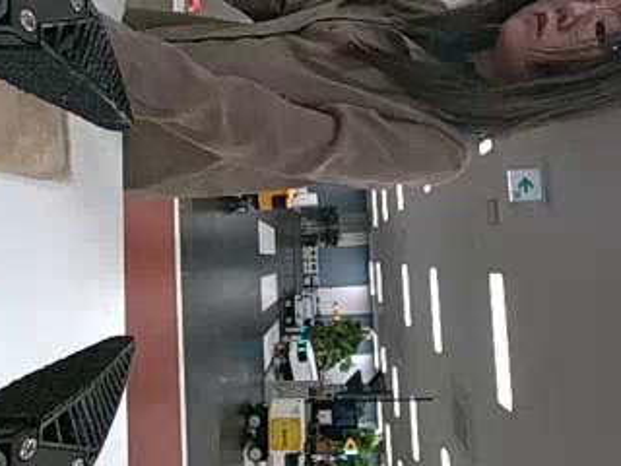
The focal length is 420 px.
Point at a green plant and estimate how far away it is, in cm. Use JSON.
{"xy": [336, 338], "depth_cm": 922.0}
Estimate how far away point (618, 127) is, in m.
2.258
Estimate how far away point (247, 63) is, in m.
0.609
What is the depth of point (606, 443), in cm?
249.8
